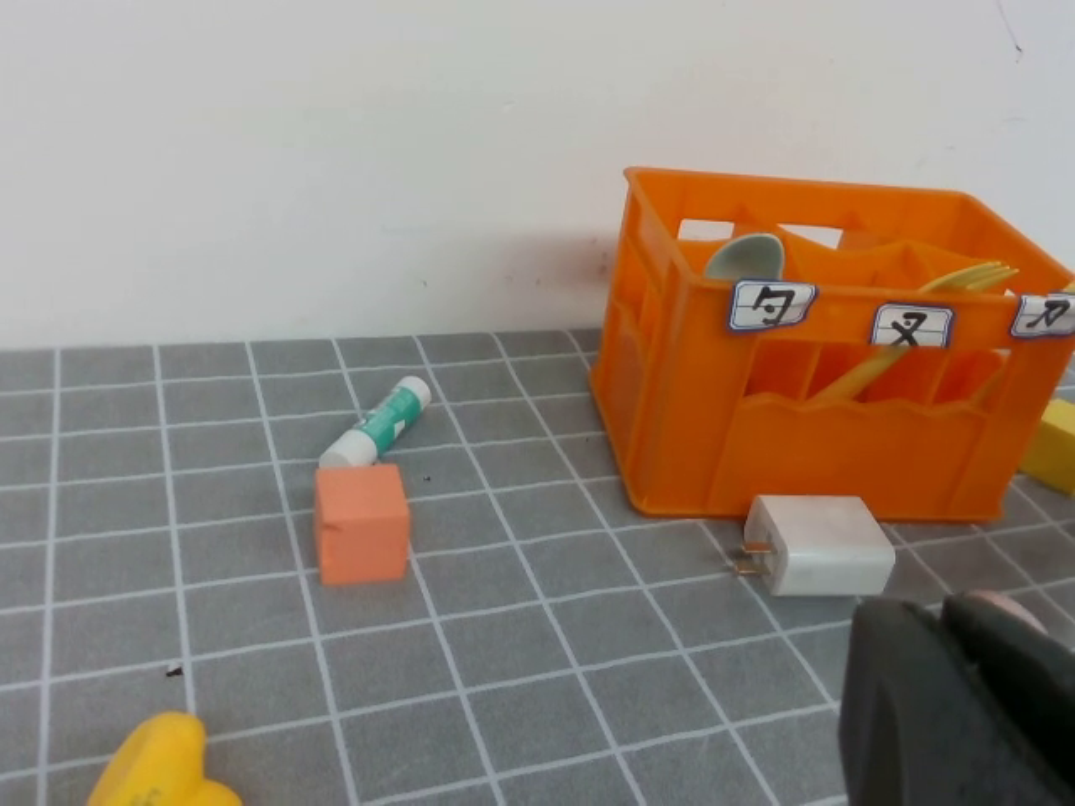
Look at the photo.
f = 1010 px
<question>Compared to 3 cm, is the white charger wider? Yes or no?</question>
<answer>Yes.</answer>
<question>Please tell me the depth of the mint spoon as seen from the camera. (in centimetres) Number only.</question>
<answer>44.8</answer>
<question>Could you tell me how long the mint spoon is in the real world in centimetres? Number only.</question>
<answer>3.2</answer>
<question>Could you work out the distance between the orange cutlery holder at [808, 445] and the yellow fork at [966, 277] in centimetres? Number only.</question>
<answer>10.4</answer>
